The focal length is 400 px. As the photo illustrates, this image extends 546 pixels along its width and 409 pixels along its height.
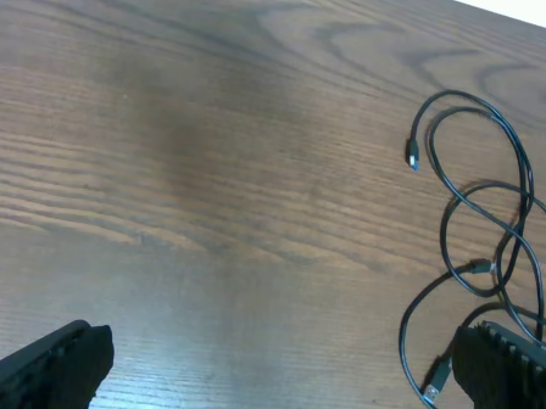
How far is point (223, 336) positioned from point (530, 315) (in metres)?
0.336

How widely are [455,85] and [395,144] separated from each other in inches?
4.64

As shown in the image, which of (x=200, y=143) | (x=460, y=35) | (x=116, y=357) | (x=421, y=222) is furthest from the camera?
(x=460, y=35)

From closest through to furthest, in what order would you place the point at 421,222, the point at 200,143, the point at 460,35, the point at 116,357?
the point at 116,357, the point at 200,143, the point at 421,222, the point at 460,35

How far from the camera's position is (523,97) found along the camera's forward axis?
1.590 feet

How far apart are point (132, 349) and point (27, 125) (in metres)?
0.217

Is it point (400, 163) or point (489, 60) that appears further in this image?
point (489, 60)

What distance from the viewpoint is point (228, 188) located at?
38.2cm

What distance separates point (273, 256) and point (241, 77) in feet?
0.609

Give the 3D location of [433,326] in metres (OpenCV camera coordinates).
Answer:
(0.164, 0.125, 0.398)

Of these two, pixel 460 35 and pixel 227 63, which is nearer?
pixel 227 63

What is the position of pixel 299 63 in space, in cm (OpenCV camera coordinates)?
(2.8, -15.1, 42.5)

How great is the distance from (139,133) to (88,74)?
73 millimetres

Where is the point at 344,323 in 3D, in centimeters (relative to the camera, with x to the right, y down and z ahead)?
(6.9, 11.5, 38.0)

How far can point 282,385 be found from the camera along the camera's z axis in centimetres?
35.6

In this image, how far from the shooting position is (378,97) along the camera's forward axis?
438mm

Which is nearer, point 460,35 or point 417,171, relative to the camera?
point 417,171

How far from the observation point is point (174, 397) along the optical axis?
33.7cm

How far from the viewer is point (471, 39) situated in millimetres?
485

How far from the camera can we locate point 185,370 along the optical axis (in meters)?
0.343

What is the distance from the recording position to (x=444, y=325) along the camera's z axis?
40.1 centimetres

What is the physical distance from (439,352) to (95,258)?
1.119 feet

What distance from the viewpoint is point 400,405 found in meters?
0.375
